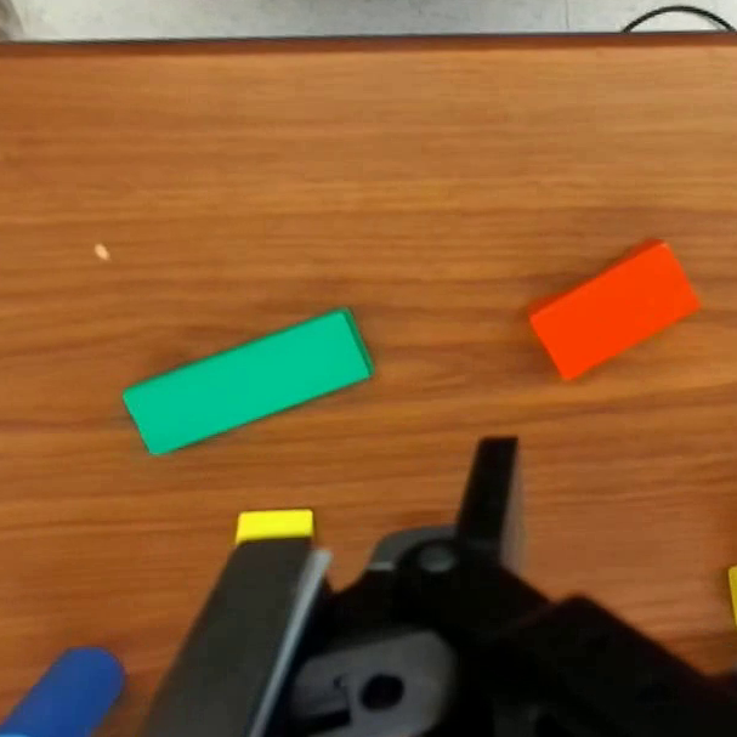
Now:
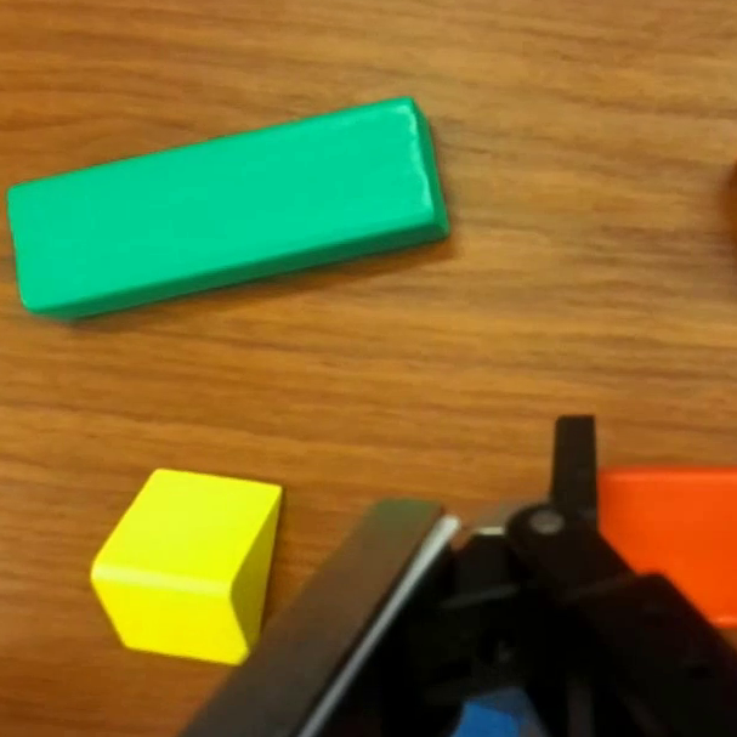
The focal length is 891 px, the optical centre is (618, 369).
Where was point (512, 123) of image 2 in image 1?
[397, 301]
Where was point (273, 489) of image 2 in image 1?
[307, 512]
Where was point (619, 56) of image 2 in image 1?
[451, 255]
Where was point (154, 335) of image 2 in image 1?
[219, 445]
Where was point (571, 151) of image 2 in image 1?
[433, 312]
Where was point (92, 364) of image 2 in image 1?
[188, 465]
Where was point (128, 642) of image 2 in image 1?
hidden
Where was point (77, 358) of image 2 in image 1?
[178, 464]
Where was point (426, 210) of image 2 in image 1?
[364, 373]
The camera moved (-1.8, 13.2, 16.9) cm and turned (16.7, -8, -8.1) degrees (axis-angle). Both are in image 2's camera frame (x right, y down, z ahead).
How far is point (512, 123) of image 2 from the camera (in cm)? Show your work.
Same point in image 1: (397, 301)
Lens distortion: small
With the camera's turn undone = (397, 301) rotated by (-16.7, 8, 8.1) degrees = (517, 540)
Parallax in y = 540 - 123 = 417 px
Pixels from centre = 540 - 369 = 171 px
Depth = (focal length * move down - pixels from centre * move ahead) / parallax = (891 * 13.2 - 171 * 16.9) / 417 = (11761.2 - 2889.9) / 417 = 8871.3 / 417 = 21.3 cm
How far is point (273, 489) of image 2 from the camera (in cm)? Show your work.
Same point in image 1: (307, 512)
Lens distortion: small
With the camera's turn undone = (307, 512) rotated by (-16.7, 8, 8.1) degrees = (384, 746)
Parallax in y = 746 - 489 = 257 px
Pixels from centre = 746 - 369 = 377 px
Depth = (focal length * move down - pixels from centre * move ahead) / parallax = (891 * 13.2 - 377 * 16.9) / 257 = (11761.2 - 6371.3) / 257 = 5389.9 / 257 = 21.0 cm
